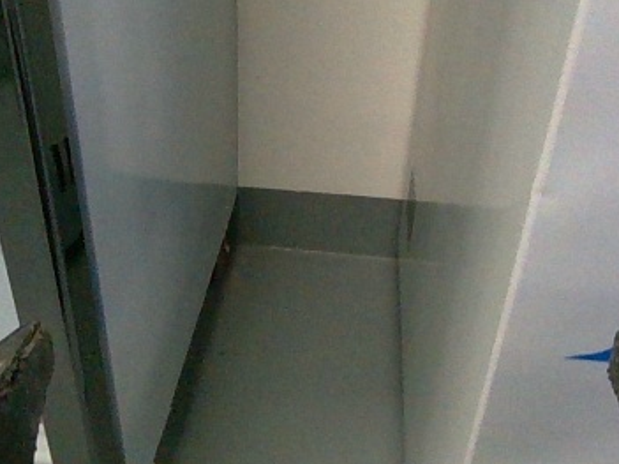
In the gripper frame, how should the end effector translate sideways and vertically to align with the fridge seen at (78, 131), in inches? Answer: left 4.3 in and down 3.4 in
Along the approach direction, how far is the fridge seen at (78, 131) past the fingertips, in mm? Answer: 272 mm
